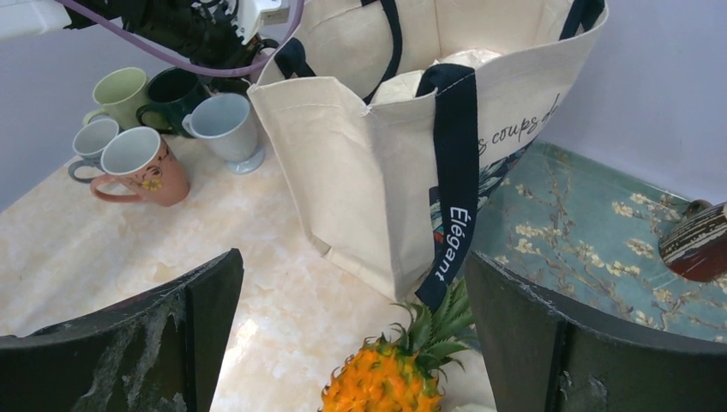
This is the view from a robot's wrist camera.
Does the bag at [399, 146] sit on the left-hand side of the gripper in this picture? No.
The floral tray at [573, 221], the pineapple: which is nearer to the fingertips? The pineapple.
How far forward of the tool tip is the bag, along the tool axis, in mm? 148 mm.
